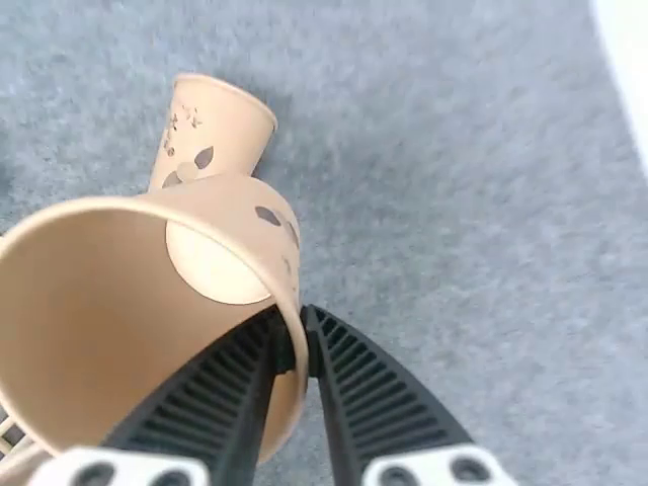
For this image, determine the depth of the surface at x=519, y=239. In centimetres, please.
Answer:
37.5 cm.
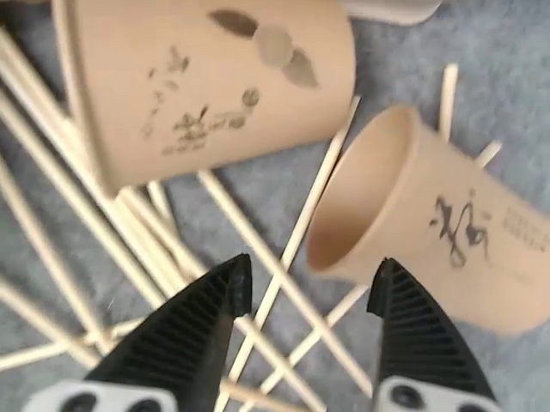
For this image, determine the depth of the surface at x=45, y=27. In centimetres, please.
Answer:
17.2 cm.
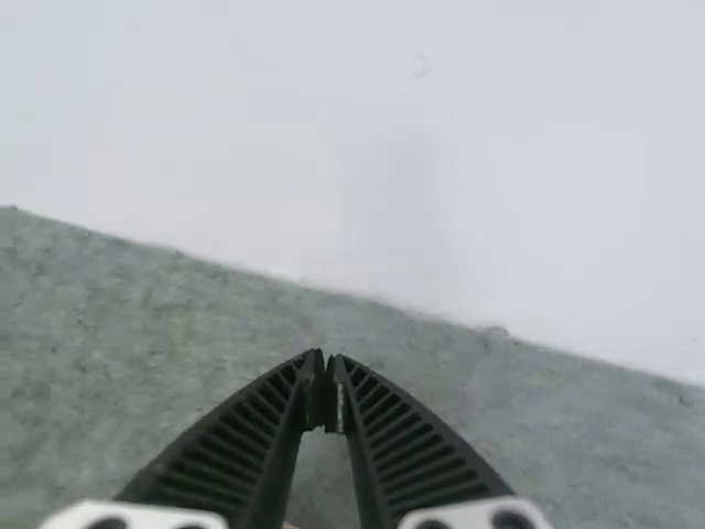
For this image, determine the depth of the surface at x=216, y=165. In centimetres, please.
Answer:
27.2 cm.
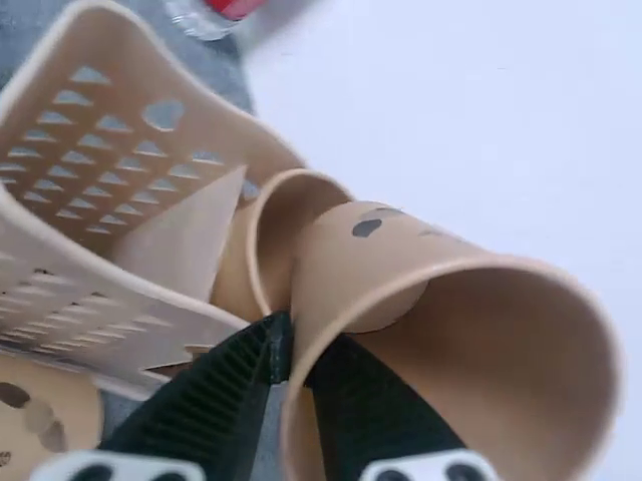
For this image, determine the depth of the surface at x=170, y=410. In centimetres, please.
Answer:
8.7 cm.
